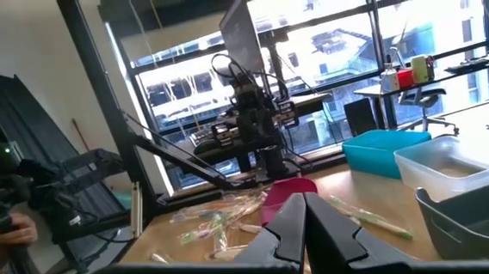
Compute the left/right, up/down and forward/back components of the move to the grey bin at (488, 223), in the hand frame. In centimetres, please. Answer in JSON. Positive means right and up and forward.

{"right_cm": 26.9, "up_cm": -16.5, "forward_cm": 22.5}

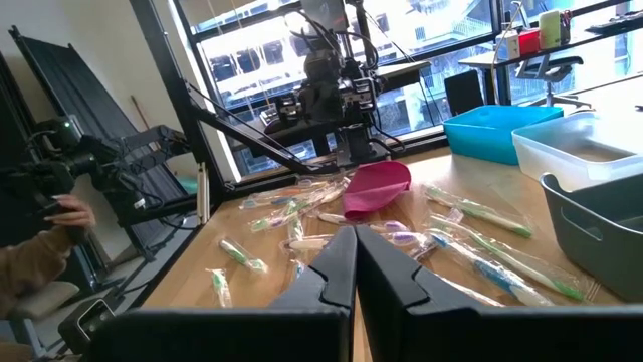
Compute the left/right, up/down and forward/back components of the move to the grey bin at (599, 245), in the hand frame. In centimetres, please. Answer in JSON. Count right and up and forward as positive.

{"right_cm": 20.9, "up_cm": -8.6, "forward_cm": 13.3}

